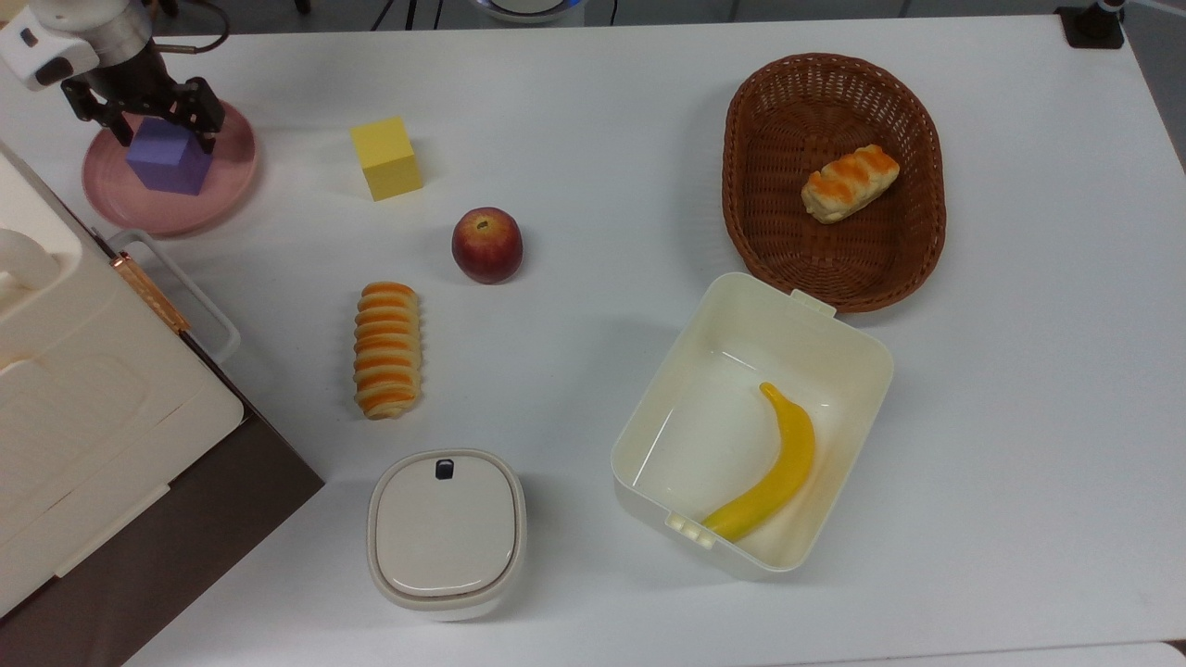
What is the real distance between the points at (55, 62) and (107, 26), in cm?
5.8
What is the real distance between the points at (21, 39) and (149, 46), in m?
0.105
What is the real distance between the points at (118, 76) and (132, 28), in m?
0.058
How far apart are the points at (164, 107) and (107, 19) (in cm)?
13.9
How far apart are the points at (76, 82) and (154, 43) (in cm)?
10.8
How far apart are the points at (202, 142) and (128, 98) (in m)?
0.105
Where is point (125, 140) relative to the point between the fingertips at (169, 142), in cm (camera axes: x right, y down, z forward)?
-4.2, 0.1, -1.3
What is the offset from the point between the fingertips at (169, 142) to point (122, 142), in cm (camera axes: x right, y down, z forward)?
-4.4, 0.3, -1.5
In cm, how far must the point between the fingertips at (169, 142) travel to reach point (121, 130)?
4.7
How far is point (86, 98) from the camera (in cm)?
87.3
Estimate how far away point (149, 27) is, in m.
0.786
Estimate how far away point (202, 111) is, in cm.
86.9
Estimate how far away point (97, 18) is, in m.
0.725
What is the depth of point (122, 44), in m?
0.759
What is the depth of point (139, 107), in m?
0.869
